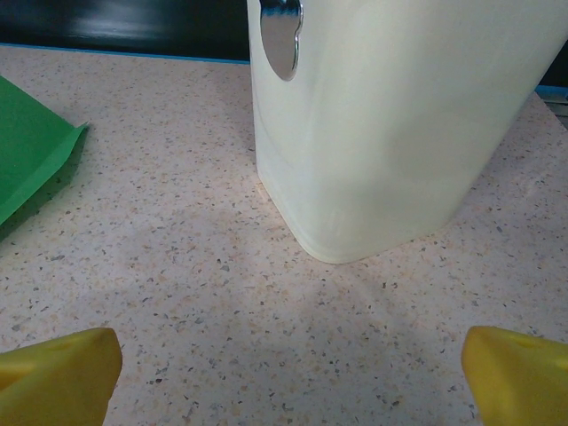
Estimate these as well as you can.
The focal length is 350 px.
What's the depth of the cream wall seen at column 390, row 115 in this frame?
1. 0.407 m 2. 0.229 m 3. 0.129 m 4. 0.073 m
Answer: 3
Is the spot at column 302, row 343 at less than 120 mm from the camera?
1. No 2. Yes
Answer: 1
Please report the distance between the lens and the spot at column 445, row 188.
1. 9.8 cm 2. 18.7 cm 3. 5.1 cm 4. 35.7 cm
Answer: 2
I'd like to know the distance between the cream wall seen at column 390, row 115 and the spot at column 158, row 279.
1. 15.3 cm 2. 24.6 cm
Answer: 1
